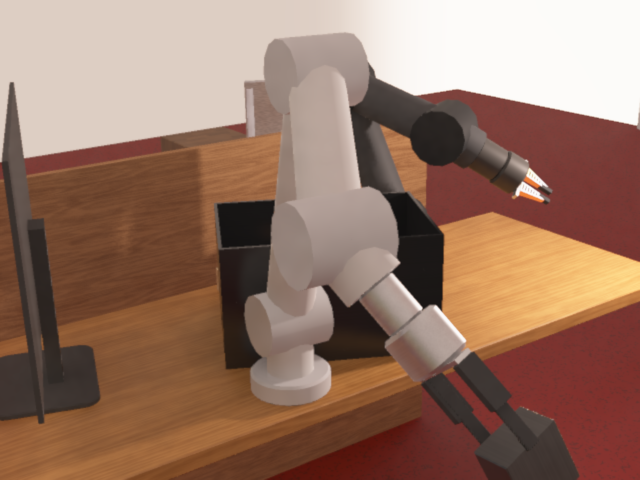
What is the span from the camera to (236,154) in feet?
7.21

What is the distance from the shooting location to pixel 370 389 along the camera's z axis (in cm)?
150.6

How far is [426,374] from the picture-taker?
993mm

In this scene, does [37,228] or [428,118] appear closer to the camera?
[37,228]

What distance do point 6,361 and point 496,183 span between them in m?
0.97

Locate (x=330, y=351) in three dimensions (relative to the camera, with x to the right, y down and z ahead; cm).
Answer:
(1.8, 19.3, 159.1)

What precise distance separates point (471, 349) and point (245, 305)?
42.7 centimetres

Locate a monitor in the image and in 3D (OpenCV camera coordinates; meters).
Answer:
(78, 360), at (-0.420, 0.210, 1.596)

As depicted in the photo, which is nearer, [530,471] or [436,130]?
[530,471]

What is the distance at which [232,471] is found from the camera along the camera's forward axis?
2.45 meters

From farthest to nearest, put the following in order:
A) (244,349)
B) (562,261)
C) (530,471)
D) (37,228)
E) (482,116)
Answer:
(482,116)
(562,261)
(244,349)
(37,228)
(530,471)

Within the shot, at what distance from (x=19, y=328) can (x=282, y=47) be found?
110.0 centimetres

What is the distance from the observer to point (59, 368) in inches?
59.58

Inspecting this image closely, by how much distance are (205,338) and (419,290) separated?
41.1cm

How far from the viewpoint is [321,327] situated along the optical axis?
1446 millimetres

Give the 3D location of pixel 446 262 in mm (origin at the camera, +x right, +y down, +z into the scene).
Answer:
(280, 50, 2030)

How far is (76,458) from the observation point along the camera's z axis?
132.6 cm

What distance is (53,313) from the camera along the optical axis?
4.857 feet
